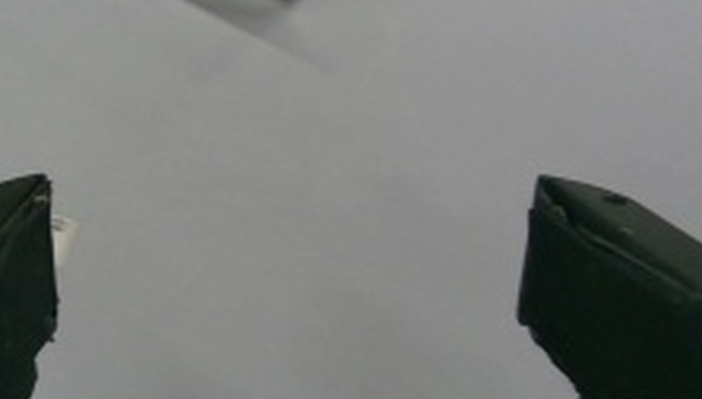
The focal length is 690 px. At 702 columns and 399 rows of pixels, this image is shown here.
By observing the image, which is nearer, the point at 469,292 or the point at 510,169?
the point at 469,292

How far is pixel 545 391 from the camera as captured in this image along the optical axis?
0.635 ft

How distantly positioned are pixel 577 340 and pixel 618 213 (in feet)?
0.055

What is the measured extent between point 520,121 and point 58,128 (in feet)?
0.487

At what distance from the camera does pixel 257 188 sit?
205 millimetres

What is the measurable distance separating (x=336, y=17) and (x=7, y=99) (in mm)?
116

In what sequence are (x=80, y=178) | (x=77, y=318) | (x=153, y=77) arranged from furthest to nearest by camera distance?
(x=153, y=77)
(x=80, y=178)
(x=77, y=318)

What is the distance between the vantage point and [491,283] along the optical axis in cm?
20.5

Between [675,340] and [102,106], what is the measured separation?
178mm

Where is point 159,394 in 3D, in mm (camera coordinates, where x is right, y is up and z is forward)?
(-49, -49, 170)

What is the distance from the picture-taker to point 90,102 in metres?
0.208

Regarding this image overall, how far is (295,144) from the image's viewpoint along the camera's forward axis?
0.705 feet

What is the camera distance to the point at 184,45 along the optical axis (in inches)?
8.92

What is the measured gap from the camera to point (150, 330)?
178 millimetres

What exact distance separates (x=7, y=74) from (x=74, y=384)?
0.347ft

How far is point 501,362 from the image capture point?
19.4 cm

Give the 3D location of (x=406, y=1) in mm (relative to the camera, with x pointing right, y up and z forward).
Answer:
(19, 72, 255)

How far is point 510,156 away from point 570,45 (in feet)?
0.187

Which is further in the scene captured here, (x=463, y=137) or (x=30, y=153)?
(x=463, y=137)

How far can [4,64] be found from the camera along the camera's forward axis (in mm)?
210

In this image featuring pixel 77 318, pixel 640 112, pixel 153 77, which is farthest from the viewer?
pixel 640 112

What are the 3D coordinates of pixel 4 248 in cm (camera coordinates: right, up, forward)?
(-4.0, -0.6, 7.4)
